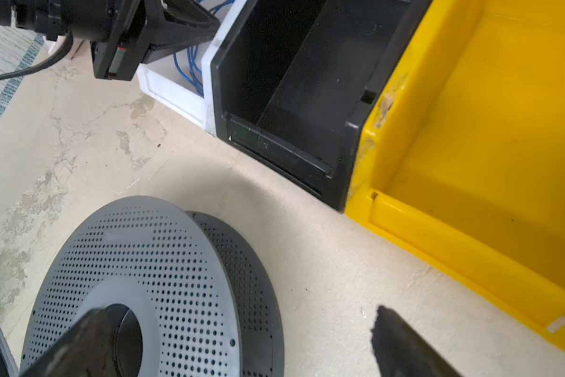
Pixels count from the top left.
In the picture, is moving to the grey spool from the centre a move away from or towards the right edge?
away from
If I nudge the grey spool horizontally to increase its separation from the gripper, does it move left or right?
left
